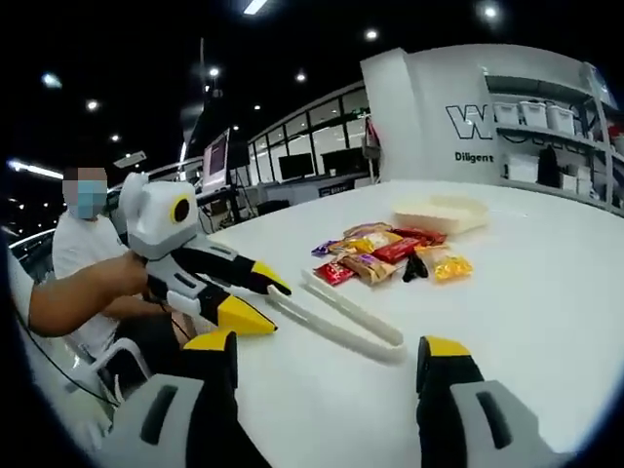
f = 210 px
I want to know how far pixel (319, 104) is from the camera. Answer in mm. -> Looks like 3597 mm.
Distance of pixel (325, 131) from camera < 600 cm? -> yes
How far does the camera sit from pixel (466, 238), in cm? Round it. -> Looks like 27 cm.
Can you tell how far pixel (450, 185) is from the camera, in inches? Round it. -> Maybe 31 in.
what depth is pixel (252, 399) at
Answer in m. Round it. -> I'd estimate 0.10 m.
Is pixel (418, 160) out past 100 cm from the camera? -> yes
